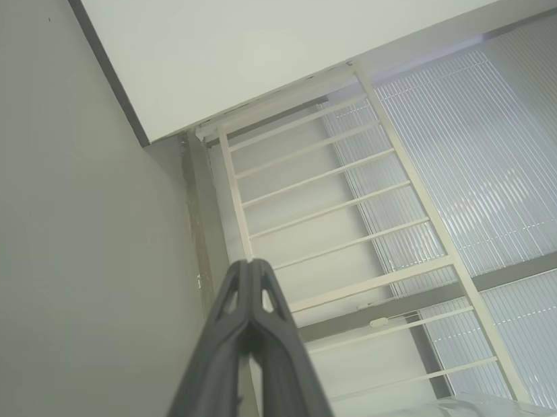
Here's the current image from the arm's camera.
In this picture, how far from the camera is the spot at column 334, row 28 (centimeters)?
120.2 centimeters.
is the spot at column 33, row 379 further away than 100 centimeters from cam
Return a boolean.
False
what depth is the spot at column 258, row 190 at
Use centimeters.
146.1 centimeters.
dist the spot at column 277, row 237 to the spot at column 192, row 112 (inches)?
23.8 inches.
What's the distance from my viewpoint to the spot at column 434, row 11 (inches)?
45.4 inches.
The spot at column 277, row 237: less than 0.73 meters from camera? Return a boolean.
False
